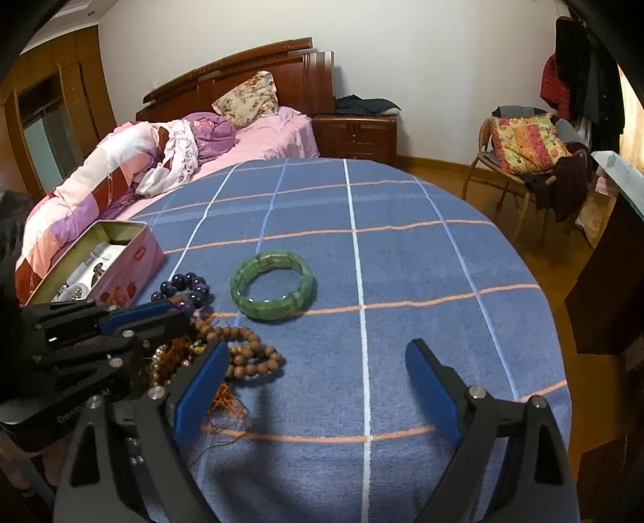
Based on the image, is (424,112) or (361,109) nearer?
(361,109)

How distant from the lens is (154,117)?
64.48 inches

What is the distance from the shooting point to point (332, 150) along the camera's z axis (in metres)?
1.463

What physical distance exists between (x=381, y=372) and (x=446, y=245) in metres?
0.134

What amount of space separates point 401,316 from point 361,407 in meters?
0.069

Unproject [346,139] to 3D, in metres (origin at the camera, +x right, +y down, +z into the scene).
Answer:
(0.208, -0.859, 1.387)

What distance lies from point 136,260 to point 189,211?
0.404ft

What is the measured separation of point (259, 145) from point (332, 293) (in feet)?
3.580

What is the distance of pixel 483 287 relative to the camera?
16.3 cm

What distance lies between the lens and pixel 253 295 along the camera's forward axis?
19.5 centimetres

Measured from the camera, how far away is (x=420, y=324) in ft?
0.508

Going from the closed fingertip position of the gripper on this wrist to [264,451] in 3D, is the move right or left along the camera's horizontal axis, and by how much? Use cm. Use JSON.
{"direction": "left", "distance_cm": 2.9}

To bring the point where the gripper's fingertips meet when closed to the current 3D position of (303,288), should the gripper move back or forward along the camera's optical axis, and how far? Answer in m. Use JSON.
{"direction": "forward", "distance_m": 0.049}

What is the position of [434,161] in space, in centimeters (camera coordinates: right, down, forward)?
(97.0, -90.9, 166.2)

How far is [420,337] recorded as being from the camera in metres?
0.148

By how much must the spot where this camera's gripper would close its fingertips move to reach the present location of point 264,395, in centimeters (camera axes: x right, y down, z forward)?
(-3.2, 3.7, 0.8)

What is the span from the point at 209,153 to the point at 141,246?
3.185 ft

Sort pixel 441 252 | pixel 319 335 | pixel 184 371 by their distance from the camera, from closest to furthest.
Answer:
1. pixel 184 371
2. pixel 319 335
3. pixel 441 252

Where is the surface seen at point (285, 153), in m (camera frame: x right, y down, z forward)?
(-0.136, -0.597, 1.105)

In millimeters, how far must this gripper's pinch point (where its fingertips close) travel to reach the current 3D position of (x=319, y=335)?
35

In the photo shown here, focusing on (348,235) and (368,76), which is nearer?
(348,235)

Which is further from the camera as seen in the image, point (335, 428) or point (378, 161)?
point (378, 161)

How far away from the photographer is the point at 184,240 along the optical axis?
265mm

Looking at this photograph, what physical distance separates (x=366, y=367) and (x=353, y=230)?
0.446ft

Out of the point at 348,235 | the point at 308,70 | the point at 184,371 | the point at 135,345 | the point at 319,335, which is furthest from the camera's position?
the point at 308,70

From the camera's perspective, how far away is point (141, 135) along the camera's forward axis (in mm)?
723

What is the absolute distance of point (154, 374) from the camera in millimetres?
124
